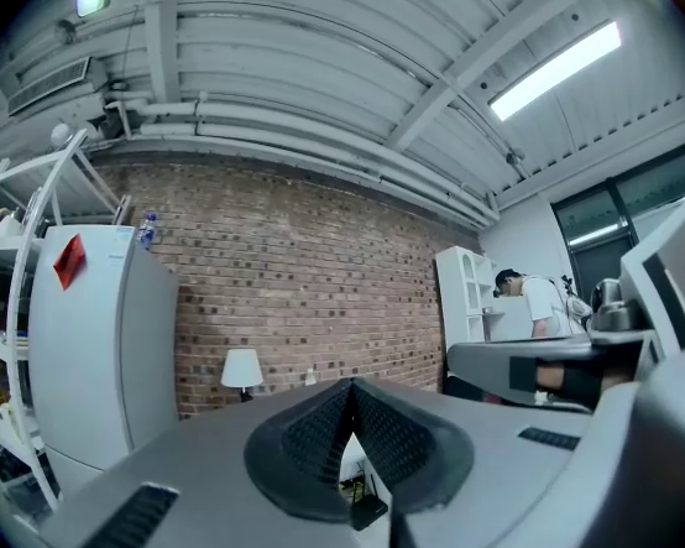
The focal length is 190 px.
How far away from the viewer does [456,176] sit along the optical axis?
1.96 m

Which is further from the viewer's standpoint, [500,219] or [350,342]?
[500,219]

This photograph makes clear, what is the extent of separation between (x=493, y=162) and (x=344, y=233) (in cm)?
201.3

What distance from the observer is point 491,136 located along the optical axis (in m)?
1.37

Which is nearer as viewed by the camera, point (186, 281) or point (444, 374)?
point (186, 281)

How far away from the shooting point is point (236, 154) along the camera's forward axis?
1288 millimetres

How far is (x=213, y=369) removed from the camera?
0.89 meters

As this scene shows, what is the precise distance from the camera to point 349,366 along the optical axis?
1.21 meters

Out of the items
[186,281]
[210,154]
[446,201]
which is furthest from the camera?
[446,201]

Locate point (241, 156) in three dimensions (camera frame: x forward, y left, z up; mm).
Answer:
(1306, 813, 959)

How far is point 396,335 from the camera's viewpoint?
4.679 ft

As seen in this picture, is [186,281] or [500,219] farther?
[500,219]

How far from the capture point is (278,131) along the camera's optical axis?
126.7 cm

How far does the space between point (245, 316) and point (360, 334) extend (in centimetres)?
78.5

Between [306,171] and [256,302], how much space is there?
45.25 inches

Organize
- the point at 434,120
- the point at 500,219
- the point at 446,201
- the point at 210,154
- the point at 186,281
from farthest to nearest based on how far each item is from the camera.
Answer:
the point at 500,219
the point at 446,201
the point at 434,120
the point at 210,154
the point at 186,281

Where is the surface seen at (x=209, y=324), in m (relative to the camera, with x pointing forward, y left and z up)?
(0.947, 0.778, -0.284)

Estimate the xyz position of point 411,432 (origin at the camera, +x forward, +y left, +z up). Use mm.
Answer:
(55, -26, -60)

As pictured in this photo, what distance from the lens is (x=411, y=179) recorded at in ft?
5.21

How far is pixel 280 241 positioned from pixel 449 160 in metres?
1.97

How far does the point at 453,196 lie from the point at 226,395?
2642mm

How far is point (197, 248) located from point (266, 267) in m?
0.47

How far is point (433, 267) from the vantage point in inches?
71.64
